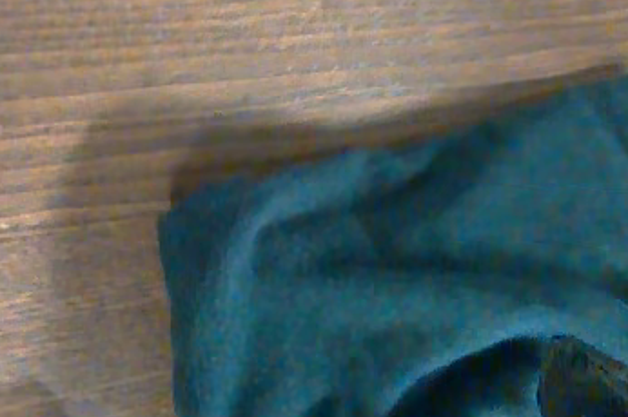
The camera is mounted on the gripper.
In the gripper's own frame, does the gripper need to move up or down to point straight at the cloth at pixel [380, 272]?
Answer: For pointing at the cloth at pixel [380, 272], the required vertical shift in the tool frame is down.
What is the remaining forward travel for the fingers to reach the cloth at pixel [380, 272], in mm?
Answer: 56 millimeters along the approach axis.
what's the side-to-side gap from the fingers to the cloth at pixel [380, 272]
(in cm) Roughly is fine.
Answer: 3 centimeters right to line up with the cloth at pixel [380, 272].
